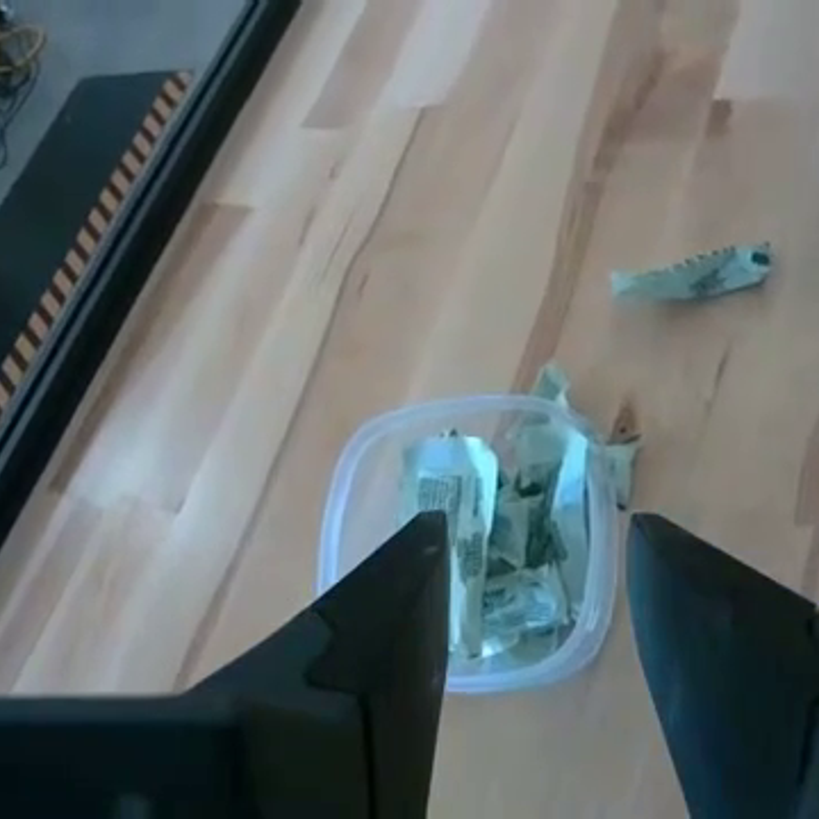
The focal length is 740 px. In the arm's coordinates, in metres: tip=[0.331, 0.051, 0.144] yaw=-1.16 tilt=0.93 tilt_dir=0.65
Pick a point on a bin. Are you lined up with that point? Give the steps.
Bin: at (472, 547)
Where the gripper would land if it went straight down: (649, 702)
Offset right in the picture ≈ -0.039 m
Offset up in the picture ≈ 0.034 m
Picture right, in the arm's axes = (cos(yaw), sin(yaw)) = (cos(-1.16), sin(-1.16)) = (0.399, -0.917)
Picture up, in the arm's axes = (-sin(yaw), cos(yaw)) = (0.917, 0.399)
Move = offset right · picture right + offset up · picture up = -0.039 · (0.399, -0.917) + 0.034 · (0.917, 0.399) = (0.016, 0.049) m
Target = tip + move = (0.331, 0.051) + (0.016, 0.049) = (0.347, 0.100) m
Length of the move = √(0.016² + 0.049²) = 0.052 m
Lined up (within 0.02 m)? 0.052 ≥ 0.02, so no
